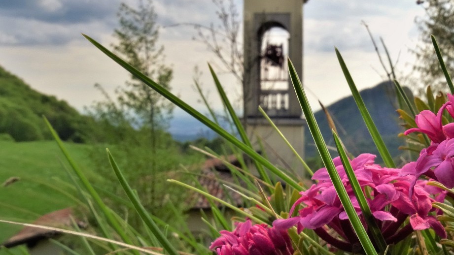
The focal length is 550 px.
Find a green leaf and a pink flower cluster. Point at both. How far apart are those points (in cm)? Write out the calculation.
Green leaf: pixel (199, 117), depth ≈ 18.0 cm
Pink flower cluster: pixel (379, 198), depth ≈ 18.0 cm
Difference across the image ≈ 6.5 cm
Depth difference = 18.0 − 18.0 = 0.0 cm
Total distance = √(difference across the image² + depth difference²) = √(6.5² + 0.0²) = 6.5 cm
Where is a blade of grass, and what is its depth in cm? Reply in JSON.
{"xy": [383, 246], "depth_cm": 17.7}
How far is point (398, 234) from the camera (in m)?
0.192
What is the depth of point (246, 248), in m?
0.208
